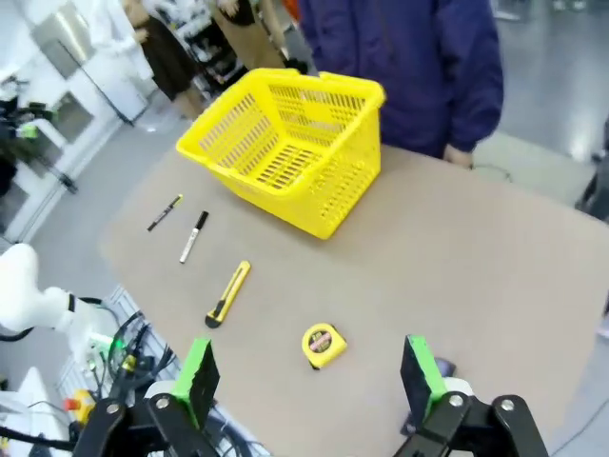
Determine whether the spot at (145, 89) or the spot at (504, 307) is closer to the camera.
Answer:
The spot at (504, 307)
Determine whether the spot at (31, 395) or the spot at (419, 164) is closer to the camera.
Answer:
The spot at (419, 164)
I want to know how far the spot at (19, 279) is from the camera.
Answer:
0.605 meters
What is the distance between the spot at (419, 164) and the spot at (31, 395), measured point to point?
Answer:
1.364 meters
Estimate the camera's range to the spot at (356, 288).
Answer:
0.560 meters
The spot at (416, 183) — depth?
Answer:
0.621 meters
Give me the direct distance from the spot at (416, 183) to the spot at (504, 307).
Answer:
0.284 meters
